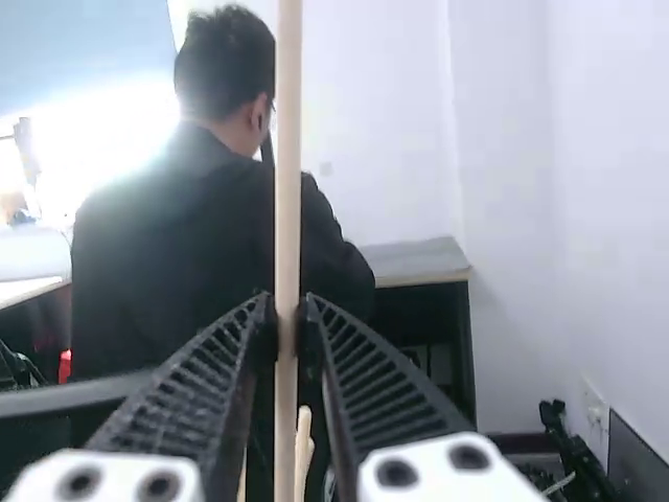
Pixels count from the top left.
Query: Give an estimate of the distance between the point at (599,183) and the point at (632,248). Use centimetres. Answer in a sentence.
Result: That's roughly 18.3 centimetres.
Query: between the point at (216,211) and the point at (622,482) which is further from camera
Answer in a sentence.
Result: The point at (622,482) is deeper.
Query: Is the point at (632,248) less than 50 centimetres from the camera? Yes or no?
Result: No.
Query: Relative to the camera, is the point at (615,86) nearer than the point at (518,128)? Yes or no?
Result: Yes.
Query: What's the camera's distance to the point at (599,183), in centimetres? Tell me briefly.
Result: 103.7 centimetres, roughly.
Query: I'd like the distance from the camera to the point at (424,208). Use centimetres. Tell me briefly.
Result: 150.0 centimetres, roughly.
